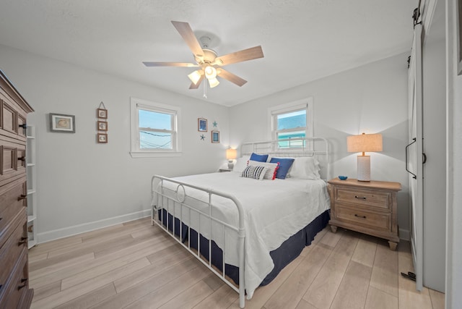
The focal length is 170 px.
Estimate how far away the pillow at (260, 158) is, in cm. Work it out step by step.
Edges: (250, 156), (267, 158)
Actual span ≈ 32.7 cm
Span in pixels = √((267 - 250)² + (158 - 156)²) = 17 px
Distance = focal length · actual span / span in pixels = 170 · 32.7 / 17 = 327.0 cm
